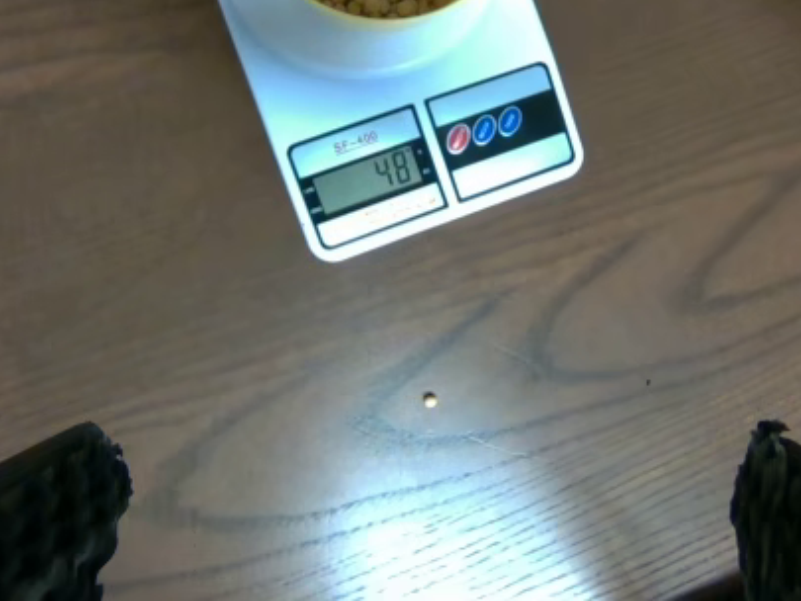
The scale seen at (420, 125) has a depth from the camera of three hundred twenty-nine millimetres.
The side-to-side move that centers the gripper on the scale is eight millimetres left.
